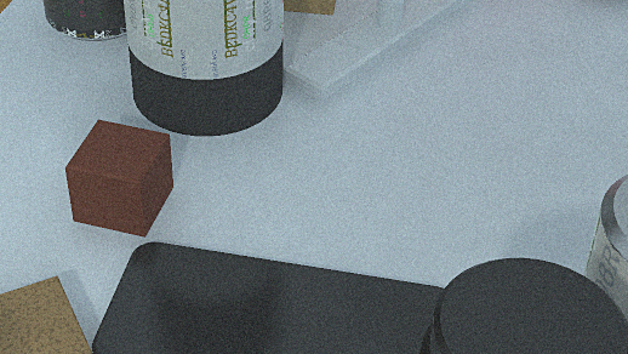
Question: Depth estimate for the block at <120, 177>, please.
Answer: about 54.9cm

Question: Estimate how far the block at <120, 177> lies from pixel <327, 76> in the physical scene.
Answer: about 16.0cm

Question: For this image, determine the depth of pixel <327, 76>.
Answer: about 65.8cm

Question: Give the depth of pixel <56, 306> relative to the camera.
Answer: about 50.7cm

